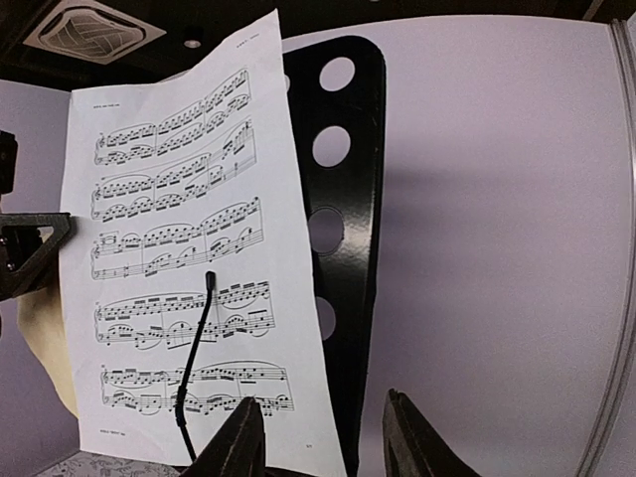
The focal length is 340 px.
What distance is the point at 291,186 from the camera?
0.178 m

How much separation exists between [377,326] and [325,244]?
450 millimetres

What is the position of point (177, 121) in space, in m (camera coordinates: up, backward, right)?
(0.087, -0.231, -0.108)

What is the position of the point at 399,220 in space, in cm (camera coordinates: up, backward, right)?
(2.8, -55.0, 13.3)

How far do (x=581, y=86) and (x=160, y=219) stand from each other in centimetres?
63.6

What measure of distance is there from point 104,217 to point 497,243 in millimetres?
525

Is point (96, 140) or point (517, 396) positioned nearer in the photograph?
point (96, 140)

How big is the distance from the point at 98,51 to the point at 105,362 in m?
3.359

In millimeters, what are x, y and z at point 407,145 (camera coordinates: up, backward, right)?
(150, -532, 145)

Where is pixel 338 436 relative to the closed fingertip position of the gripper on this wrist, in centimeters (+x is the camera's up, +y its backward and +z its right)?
(-4.7, -5.4, 0.8)

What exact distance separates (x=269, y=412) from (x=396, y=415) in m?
0.105

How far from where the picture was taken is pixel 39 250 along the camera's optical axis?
0.195 m

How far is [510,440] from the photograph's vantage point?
49.5cm

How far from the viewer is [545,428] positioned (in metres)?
0.470

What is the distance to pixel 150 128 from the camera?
234 millimetres

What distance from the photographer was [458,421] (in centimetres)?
53.2

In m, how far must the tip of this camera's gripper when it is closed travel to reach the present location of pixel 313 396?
0.068

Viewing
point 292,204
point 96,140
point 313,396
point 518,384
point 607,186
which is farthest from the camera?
point 518,384

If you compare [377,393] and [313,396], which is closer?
[313,396]

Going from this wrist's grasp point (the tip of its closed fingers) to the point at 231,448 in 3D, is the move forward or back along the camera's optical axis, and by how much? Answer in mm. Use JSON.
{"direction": "back", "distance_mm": 28}

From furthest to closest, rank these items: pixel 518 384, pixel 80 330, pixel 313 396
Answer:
pixel 518 384, pixel 80 330, pixel 313 396

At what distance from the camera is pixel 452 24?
48.1 centimetres

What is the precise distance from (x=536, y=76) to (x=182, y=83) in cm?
53.5

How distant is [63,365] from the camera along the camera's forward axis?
0.731 ft

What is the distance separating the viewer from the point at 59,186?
2.217 ft

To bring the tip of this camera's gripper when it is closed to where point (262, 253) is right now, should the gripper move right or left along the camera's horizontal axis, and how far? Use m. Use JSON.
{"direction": "left", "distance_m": 0.032}

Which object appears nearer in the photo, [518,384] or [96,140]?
[96,140]
